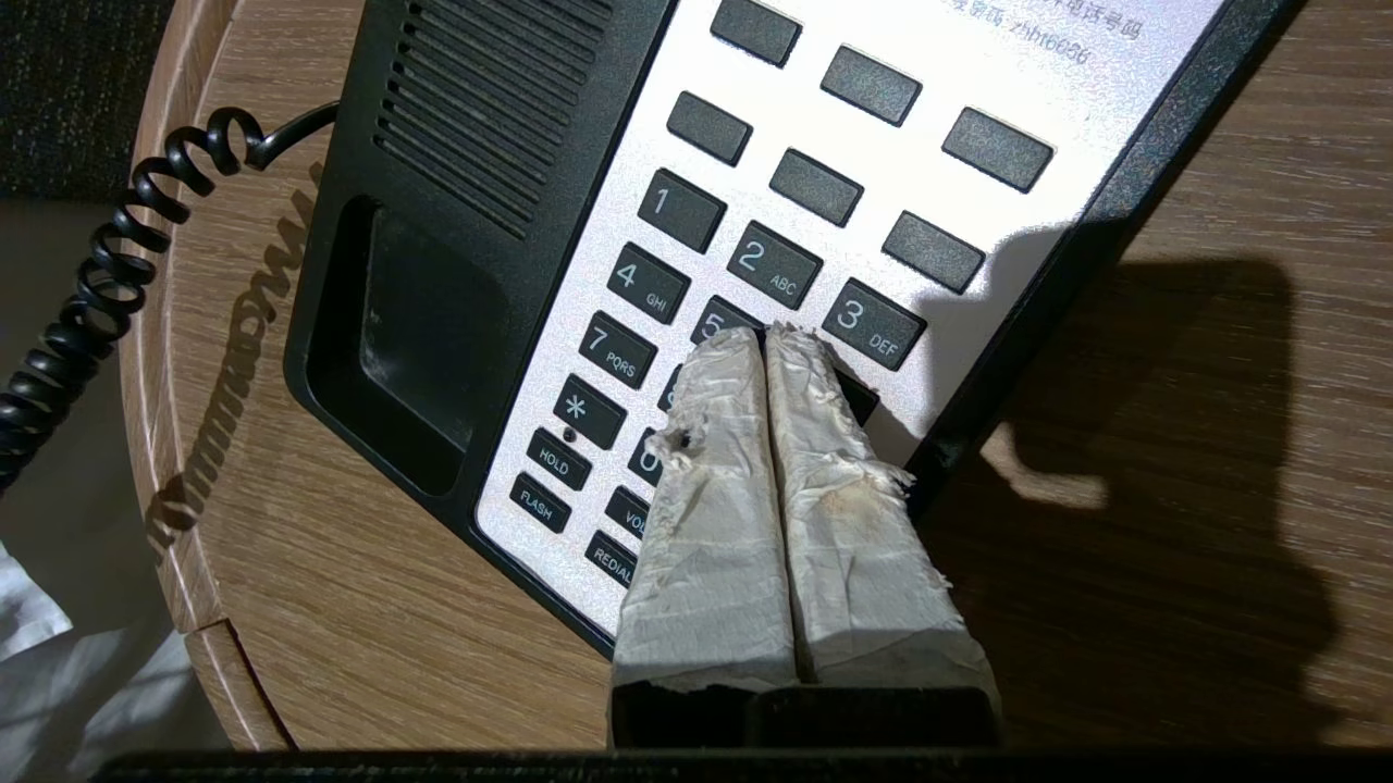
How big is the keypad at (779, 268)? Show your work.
Actual size ≈ 1.4 cm
Edges: (738, 243), (809, 286)
Size in pixels = sqrt((809 - 738)^2 + (286 - 243)^2) = 83 px
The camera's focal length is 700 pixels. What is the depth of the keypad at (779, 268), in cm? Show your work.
Depth = focal length * actual size / size in pixels = 700 * 1.4 / 83 = 11.8 cm
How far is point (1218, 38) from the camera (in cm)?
9.1
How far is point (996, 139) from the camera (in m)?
0.10
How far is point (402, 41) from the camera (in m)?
0.14
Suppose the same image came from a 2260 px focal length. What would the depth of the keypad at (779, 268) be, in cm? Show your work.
Depth = focal length * actual size / size in pixels = 2260 * 1.4 / 83 = 38.1 cm
